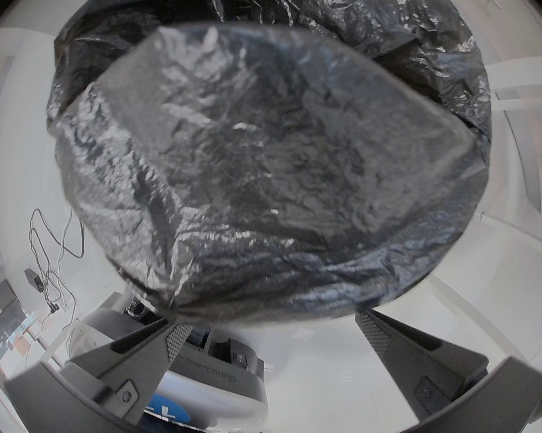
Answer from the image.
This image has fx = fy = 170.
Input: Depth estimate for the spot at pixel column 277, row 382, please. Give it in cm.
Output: 48.1 centimeters.
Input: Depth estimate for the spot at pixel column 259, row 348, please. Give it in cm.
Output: 41.5 centimeters.
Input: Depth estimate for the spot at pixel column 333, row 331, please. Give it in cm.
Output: 40.5 centimeters.
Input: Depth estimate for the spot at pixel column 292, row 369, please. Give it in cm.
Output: 45.4 centimeters.
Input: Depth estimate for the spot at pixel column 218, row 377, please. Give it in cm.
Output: 17.7 centimeters.
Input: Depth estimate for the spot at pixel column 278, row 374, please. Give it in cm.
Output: 46.2 centimeters.
